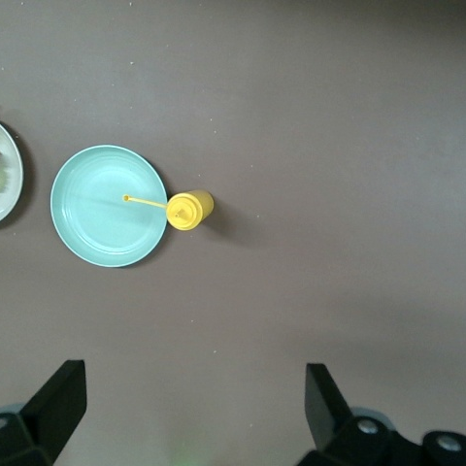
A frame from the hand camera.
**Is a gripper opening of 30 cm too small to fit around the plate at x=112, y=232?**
no

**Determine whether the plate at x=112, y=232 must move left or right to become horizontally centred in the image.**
right

